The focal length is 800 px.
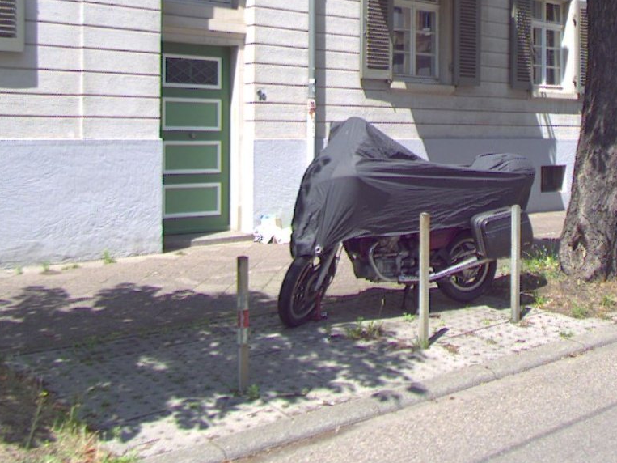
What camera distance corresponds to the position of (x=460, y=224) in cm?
663

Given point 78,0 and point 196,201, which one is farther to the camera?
point 196,201

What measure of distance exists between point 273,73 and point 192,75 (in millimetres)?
1587

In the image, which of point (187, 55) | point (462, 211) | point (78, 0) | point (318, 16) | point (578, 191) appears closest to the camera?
point (462, 211)

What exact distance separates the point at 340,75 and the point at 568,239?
14.7ft

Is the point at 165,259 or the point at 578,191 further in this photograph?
the point at 165,259

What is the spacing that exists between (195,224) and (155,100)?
1.81m

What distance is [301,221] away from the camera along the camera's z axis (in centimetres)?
611

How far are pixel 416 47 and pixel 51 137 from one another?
6.01m

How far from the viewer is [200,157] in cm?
1027

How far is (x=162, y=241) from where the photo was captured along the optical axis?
31.4 ft

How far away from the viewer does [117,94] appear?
28.9ft

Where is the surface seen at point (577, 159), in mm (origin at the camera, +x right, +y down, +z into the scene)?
(2585, -655, 7530)

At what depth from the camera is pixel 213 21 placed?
9870mm

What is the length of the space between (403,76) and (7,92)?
587 centimetres

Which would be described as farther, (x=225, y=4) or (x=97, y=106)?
(x=225, y=4)

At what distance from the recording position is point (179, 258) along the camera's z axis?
29.1 feet

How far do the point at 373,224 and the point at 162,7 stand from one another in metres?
4.82

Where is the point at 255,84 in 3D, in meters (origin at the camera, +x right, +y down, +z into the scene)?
(-0.68, -1.80, 10.17)

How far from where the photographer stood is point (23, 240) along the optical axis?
8.36m

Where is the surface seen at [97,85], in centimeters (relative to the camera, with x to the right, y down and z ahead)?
(-226, -151, 867)

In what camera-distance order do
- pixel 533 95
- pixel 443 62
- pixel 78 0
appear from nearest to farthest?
pixel 78 0
pixel 443 62
pixel 533 95

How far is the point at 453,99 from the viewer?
12343mm
